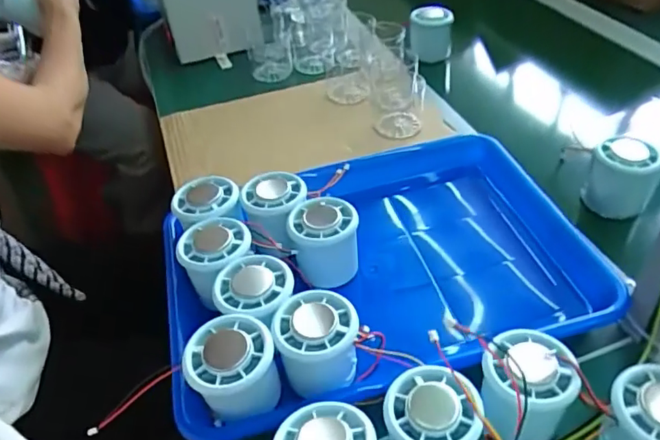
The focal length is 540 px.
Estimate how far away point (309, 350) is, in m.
0.346
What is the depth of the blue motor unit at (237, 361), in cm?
35.5
